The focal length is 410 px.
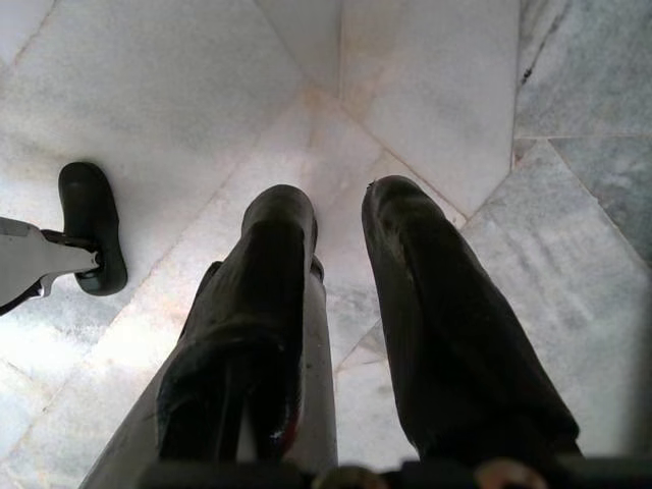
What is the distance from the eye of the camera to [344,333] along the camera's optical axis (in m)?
0.66

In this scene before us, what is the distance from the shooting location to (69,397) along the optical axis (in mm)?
673

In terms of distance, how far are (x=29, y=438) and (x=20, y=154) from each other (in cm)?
47.0

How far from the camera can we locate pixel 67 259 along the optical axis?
0.50 m

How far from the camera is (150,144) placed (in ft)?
1.96

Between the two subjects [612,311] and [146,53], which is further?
[612,311]

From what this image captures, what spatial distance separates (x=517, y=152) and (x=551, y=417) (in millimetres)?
618

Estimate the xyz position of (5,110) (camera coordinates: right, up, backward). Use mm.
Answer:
(-462, 185, -591)

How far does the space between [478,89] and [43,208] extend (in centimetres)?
67.3

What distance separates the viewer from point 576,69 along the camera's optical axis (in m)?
0.59

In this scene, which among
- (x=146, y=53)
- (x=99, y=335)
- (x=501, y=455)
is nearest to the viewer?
(x=501, y=455)

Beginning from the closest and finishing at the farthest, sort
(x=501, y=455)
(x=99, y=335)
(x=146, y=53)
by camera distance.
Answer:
(x=501, y=455) < (x=146, y=53) < (x=99, y=335)

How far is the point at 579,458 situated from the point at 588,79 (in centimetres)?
69.1

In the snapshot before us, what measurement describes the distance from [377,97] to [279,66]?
0.481ft

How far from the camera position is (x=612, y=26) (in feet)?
1.92

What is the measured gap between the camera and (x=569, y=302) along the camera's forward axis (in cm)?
66.6

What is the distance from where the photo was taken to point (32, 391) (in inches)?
26.52

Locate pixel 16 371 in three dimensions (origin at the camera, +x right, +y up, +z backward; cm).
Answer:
(-50.4, -21.8, -66.7)

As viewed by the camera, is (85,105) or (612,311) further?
(612,311)

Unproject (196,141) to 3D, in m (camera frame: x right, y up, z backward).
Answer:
(-0.187, 0.142, -0.596)

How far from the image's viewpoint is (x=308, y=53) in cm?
57.7

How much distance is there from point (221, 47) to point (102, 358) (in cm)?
51.6
